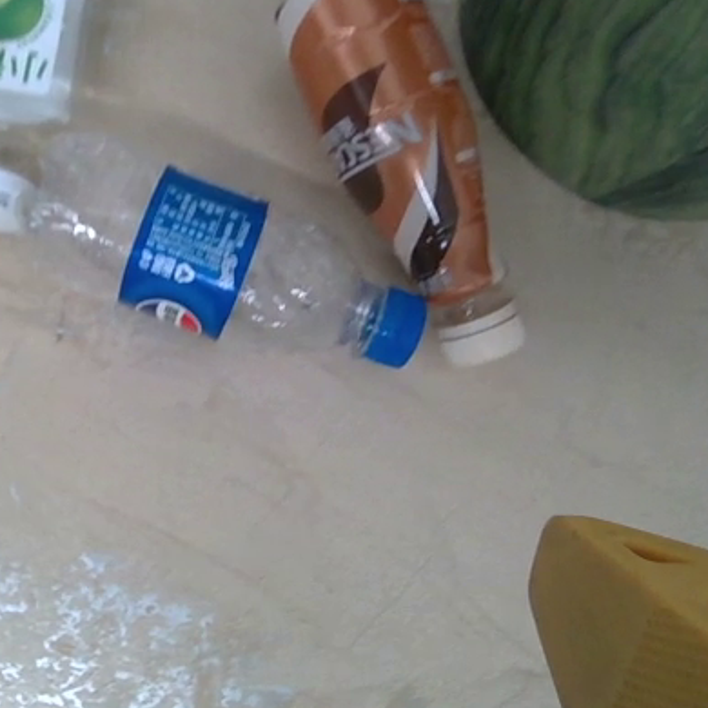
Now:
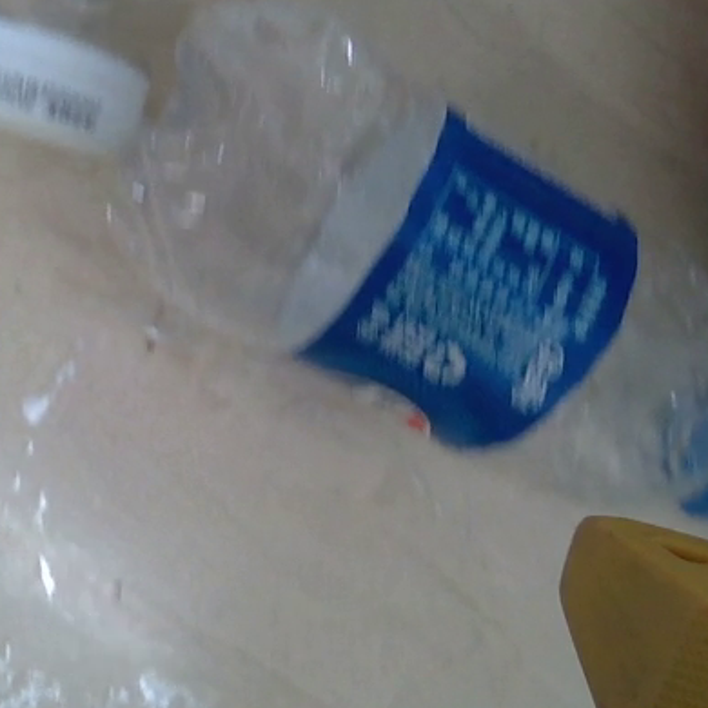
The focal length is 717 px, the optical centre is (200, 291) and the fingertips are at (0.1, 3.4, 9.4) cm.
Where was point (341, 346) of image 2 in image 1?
[135, 278]
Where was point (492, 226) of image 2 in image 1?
[190, 206]
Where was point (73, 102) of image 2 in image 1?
out of view
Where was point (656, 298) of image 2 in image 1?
[282, 232]
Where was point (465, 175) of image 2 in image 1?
[175, 188]
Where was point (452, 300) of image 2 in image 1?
[178, 241]
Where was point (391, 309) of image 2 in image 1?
[151, 251]
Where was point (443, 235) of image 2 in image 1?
[166, 213]
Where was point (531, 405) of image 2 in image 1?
[228, 284]
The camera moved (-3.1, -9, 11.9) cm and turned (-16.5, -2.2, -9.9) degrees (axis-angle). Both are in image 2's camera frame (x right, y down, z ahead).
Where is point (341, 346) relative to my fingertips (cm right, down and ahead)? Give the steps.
Match in image 1: (135, 278)
Lens distortion: small
With the camera's turn undone = (135, 278) rotated by (16.5, 2.2, 9.9) degrees = (182, 56)
Parallax in y = 56 - 346 = -290 px
Pixels from centre = 56 - 291 = -235 px
Depth = (focal length × move down - pixels from centre × move ahead) / parallax = (717 × (-9) - (-235) × 11.9) / (-290) = (-6453 - (-2796.5)) / (-290) = -3656.5 / (-290) = 12.6 cm
Right of the camera = (x - centre x) × depth / focal length = (341 - 200) × 12.6 / 717 = 2.5 cm
Down from the camera = (y - centre y) × depth / focal length = (346 - 291) × 12.6 / 717 = 1.0 cm
From the fingertips = (right, down, depth) - fingertips = (2.5, 1.0, 12.6) - (0.1, 3.4, 9.4) = (2.4, -2.4, 3.2) cm
Is that point where the fingertips would close? no
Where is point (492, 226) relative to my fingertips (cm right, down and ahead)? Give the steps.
Match in image 1: (190, 206)
Lens distortion: small
With the camera's turn undone = (190, 206) rotated by (16.5, 2.2, 9.9) degrees = (253, -14)
Parallax in y = -14 - 226 = -240 px
Pixels from centre = -14 - 291 = -305 px
Depth = (focal length × move down - pixels from centre × move ahead) / parallax = (717 × (-9) - (-305) × 11.9) / (-240) = (-6453 - (-3629.5)) / (-240) = -2823.5 / (-240) = 11.8 cm
Right of the camera = (x - centre x) × depth / focal length = (492 - 200) × 11.8 / 717 = 4.8 cm
Down from the camera = (y - centre y) × depth / focal length = (226 - 291) × 11.8 / 717 = -1.1 cm
From the fingertips = (right, down, depth) - fingertips = (4.8, -1.1, 11.8) - (0.1, 3.4, 9.4) = (4.7, -4.5, 2.4) cm
Is that point where the fingertips would close? no
